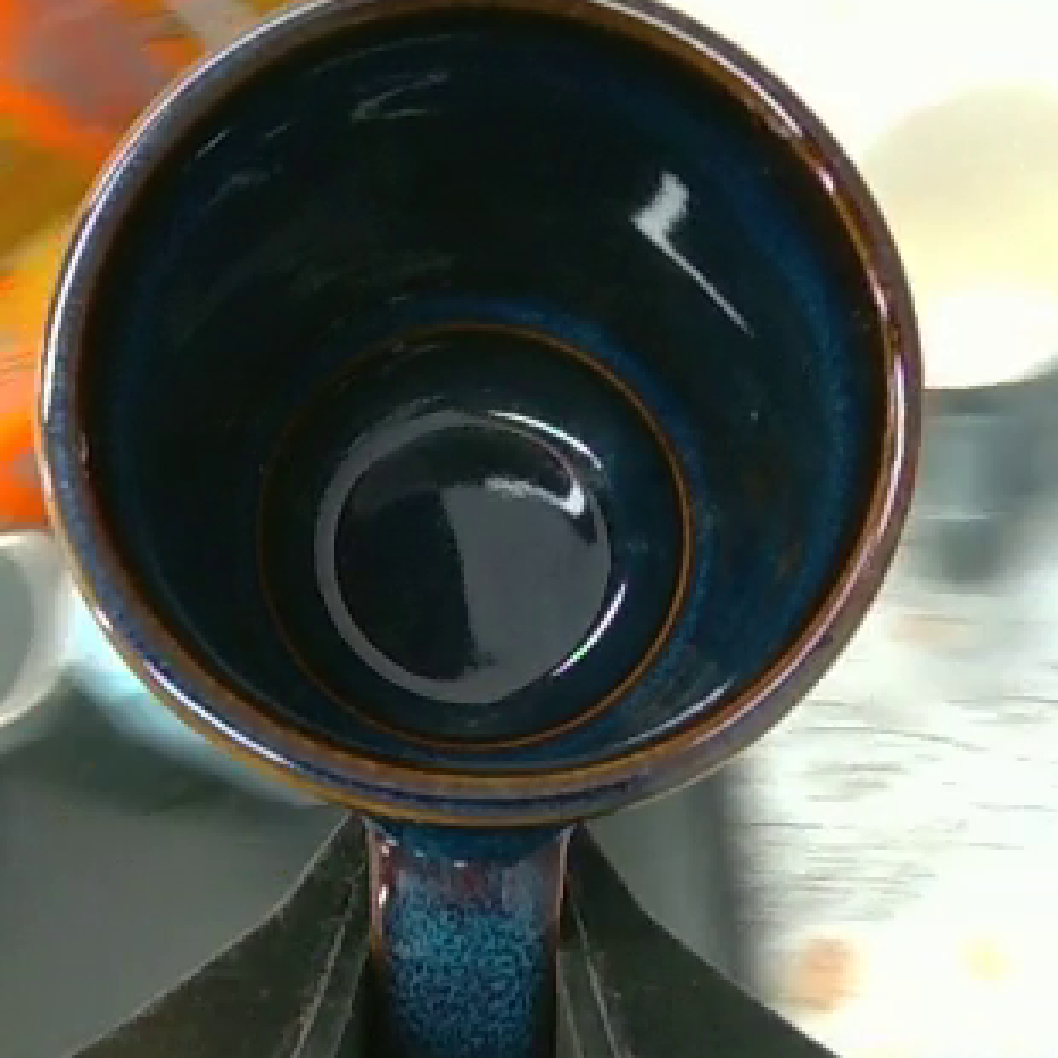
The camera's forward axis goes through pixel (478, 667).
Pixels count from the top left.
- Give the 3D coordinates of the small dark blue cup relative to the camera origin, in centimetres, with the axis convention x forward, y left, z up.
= [13.9, 0.0, 2.8]
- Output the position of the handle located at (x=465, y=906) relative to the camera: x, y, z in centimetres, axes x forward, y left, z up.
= [10.6, 0.1, -1.9]
